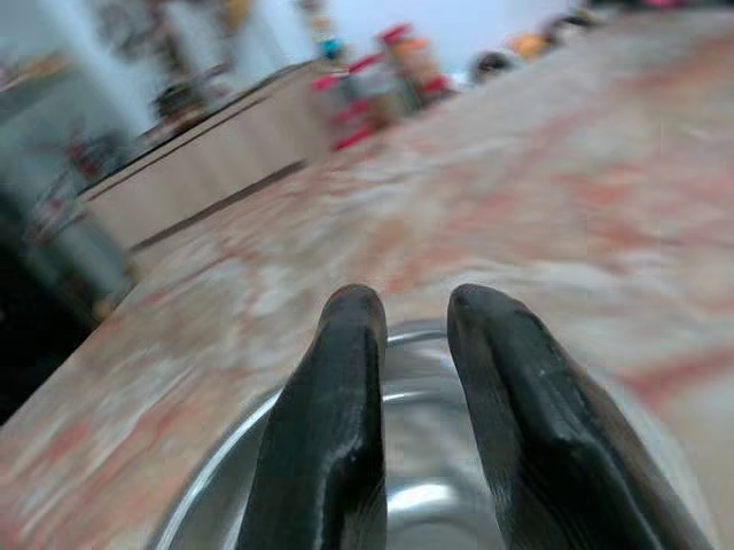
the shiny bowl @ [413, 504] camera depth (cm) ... 16.8
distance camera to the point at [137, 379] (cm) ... 43.4
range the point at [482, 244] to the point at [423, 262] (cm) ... 4.7
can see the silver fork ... No
